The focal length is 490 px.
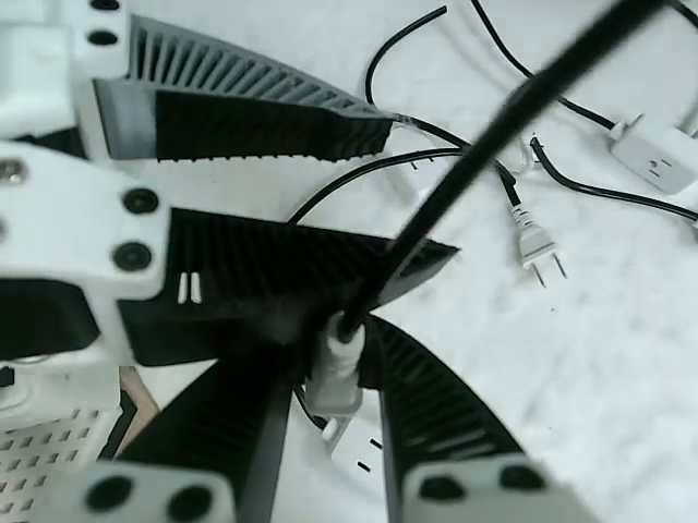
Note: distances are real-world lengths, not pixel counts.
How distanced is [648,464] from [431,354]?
0.21 metres

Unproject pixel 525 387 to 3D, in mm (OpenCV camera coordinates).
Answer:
(97, 71, 263)

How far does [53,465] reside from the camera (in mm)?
243

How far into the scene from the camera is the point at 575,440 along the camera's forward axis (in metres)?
0.25

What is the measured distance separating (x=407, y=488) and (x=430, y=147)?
28.1 centimetres

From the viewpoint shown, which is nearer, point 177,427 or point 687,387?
point 177,427

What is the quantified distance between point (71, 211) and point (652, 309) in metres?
0.30

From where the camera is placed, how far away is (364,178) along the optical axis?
31.9cm

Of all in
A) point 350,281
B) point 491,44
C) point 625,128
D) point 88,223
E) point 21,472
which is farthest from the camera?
point 491,44

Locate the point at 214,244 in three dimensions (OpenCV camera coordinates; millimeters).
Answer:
(-24, -2, 94)

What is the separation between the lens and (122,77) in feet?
0.31

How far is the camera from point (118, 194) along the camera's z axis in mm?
82

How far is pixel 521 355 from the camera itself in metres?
0.27

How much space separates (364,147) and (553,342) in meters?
0.20

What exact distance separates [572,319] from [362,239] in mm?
212

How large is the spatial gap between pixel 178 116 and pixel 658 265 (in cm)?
29.2

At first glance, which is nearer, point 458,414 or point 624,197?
point 458,414

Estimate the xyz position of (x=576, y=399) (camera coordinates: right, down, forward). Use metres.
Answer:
(0.123, 0.076, 0.261)

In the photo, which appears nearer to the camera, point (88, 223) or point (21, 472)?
point (88, 223)

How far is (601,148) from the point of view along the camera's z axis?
32.5 cm

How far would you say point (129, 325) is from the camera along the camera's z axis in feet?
0.27

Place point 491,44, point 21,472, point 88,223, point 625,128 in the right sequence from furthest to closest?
point 491,44 → point 625,128 → point 21,472 → point 88,223

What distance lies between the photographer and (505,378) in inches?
10.43
